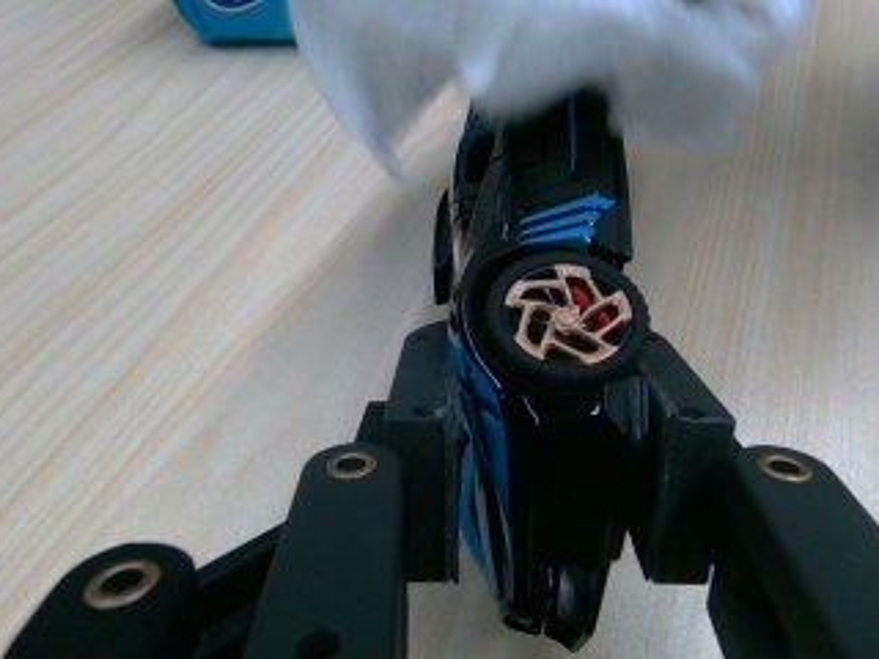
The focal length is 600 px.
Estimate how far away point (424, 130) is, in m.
0.214
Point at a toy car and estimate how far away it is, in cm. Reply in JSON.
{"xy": [531, 237], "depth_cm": 8.2}
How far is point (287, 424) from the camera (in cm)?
14.4
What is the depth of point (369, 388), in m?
0.150
